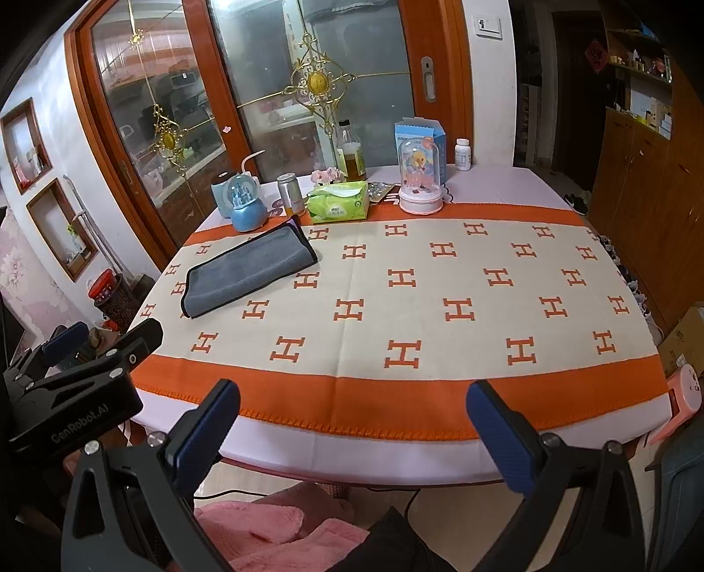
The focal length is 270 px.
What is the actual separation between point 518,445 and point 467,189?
2.401 feet

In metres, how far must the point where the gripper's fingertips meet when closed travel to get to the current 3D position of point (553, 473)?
0.099

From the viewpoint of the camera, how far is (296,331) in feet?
1.379

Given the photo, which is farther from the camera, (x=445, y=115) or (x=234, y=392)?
(x=445, y=115)

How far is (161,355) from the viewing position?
0.432 metres

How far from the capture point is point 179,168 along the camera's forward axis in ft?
2.999

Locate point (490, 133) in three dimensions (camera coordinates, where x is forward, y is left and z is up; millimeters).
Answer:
(690, -462, 569)

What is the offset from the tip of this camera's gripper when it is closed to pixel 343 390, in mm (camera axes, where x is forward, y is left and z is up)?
(213, 14, -80)

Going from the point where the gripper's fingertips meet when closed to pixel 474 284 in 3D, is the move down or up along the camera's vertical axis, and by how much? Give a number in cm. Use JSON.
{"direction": "up", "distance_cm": 6.7}

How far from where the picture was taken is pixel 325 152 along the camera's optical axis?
86.9 cm

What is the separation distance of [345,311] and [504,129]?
83.0 cm

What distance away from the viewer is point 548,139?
7.367 feet

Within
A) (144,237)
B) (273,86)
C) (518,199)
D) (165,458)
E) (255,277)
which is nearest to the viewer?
(165,458)

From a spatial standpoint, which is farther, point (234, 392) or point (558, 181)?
point (558, 181)

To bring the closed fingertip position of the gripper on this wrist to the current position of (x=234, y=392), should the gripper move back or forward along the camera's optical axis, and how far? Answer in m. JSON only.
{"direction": "back", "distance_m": 0.023}

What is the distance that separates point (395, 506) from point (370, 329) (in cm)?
82.3

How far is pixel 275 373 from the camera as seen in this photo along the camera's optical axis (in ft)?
1.229

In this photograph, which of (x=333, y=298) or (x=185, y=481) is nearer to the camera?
(x=185, y=481)

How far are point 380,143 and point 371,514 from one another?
4.421 ft

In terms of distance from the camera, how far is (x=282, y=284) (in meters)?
0.503

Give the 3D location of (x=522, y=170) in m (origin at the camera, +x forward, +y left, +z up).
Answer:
(0.724, -0.596, 0.464)

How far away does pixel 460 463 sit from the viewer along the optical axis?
0.253 m

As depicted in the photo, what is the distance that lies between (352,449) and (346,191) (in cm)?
51.6

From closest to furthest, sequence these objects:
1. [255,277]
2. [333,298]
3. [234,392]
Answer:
[234,392]
[333,298]
[255,277]

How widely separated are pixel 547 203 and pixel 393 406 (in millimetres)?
681

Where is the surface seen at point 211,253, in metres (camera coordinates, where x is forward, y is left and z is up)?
(0.643, 0.381, 0.132)

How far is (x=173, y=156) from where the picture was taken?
0.866 metres
